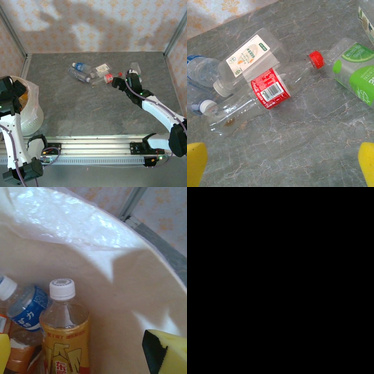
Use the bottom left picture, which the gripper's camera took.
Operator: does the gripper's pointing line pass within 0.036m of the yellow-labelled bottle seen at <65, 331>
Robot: no
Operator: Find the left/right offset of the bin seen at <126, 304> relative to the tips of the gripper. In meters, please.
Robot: 0.050m to the right to line up with the bin seen at <126, 304>.
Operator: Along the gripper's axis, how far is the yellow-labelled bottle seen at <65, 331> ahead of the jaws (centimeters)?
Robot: Estimated 5.5cm.
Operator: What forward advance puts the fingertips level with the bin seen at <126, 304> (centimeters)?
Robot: Approximately 5.8cm.
